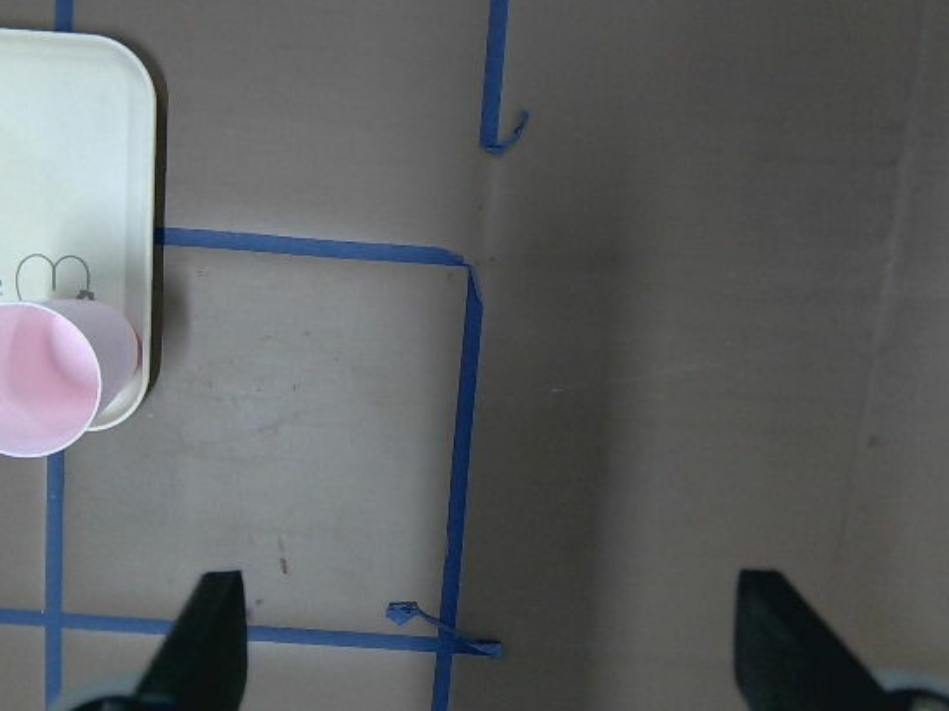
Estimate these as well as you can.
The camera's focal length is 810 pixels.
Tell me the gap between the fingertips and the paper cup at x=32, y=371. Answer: roughly 0.370 meters
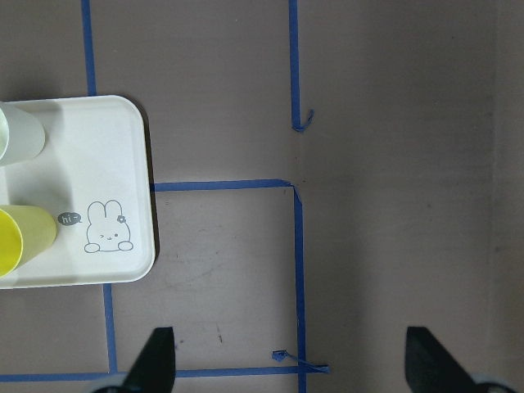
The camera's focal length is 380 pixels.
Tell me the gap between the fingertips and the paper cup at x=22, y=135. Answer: roughly 0.382 meters
